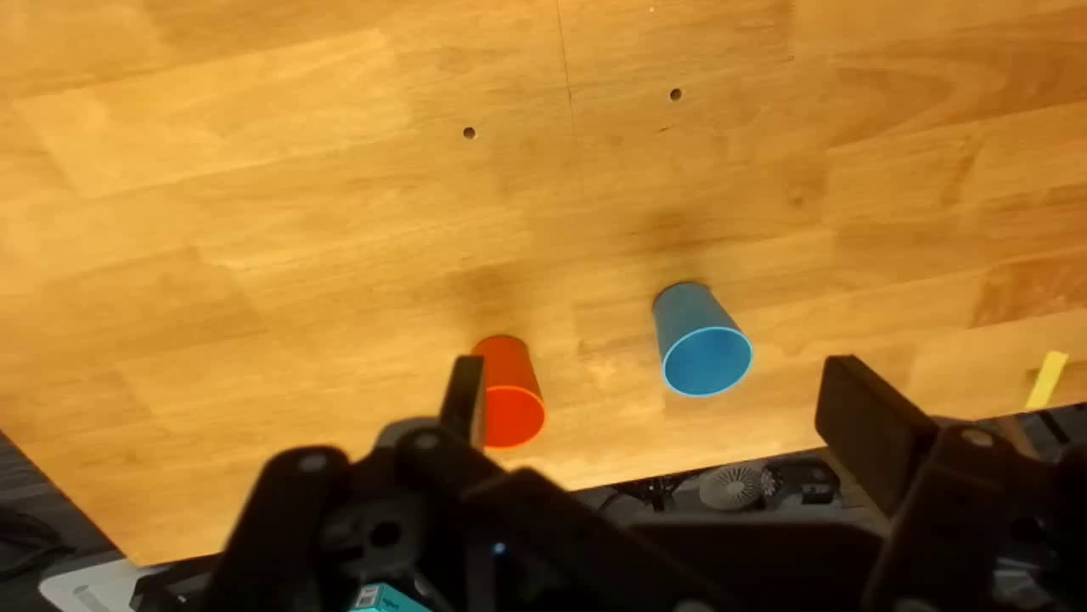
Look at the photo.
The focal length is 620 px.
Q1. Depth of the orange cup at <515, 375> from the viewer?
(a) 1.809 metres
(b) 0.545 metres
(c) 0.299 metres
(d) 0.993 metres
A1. (b) 0.545 metres

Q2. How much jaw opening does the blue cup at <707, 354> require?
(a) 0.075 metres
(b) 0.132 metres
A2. (a) 0.075 metres

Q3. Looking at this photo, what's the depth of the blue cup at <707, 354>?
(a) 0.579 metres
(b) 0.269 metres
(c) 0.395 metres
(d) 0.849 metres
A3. (a) 0.579 metres

